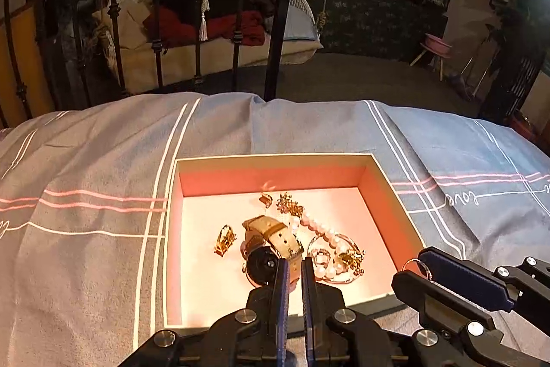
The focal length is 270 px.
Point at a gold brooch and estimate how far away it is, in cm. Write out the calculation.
Location: (226, 236)
Endpoints: (214, 252), (232, 229)
Size in the image = sqrt((232 - 214)**2 + (252 - 229)**2) = 29 px
True size ~ 2.5 cm
Distance from the camera = focal length * true size / size in the image = 270 * 2.5 / 29 = 23.3 cm
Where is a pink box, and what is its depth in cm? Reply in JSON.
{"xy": [345, 192], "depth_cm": 28.9}
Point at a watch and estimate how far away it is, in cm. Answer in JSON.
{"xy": [262, 229], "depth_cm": 17.6}
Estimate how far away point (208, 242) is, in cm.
22.0
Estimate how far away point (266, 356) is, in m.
0.07
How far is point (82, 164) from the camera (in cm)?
22.8
